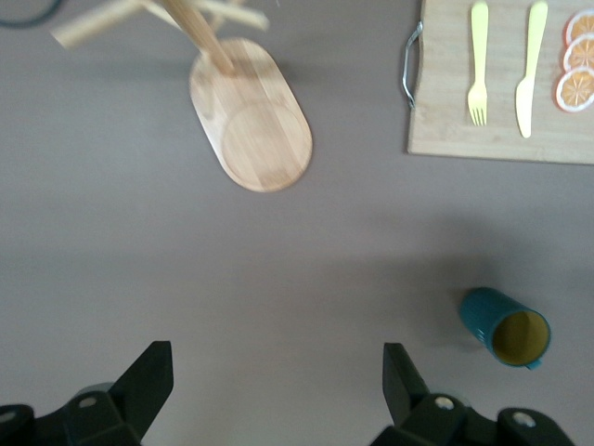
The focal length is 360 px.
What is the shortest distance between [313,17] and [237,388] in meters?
0.578

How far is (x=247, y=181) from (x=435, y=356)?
1.336 ft

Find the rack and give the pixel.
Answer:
(251, 121)

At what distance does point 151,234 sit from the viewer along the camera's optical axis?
548 mm

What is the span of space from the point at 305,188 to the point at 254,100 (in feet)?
0.472

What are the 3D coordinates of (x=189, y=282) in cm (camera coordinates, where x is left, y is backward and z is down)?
(17.1, -55.9, 8.5)

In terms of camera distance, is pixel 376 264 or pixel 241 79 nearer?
pixel 241 79

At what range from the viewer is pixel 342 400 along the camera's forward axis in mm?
589

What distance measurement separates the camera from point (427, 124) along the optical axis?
1.665 ft

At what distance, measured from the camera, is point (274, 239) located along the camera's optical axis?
21.61 inches

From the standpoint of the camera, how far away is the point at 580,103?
19.71 inches

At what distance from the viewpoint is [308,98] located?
0.518 m

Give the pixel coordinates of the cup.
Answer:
(506, 325)

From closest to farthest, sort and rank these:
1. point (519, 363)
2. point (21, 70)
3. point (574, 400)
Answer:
point (519, 363)
point (21, 70)
point (574, 400)

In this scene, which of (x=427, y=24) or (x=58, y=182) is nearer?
(x=427, y=24)

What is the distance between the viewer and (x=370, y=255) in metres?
0.553

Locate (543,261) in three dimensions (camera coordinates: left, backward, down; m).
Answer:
(-0.379, -0.555, 0.054)

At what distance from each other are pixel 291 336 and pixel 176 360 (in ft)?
0.625

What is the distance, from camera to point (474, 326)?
1.673 feet
